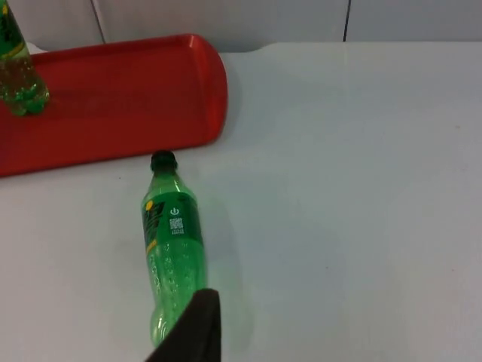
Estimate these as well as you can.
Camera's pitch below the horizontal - 49°
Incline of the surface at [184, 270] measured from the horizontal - 22°
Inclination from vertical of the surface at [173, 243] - 85°
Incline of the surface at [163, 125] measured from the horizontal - 1°
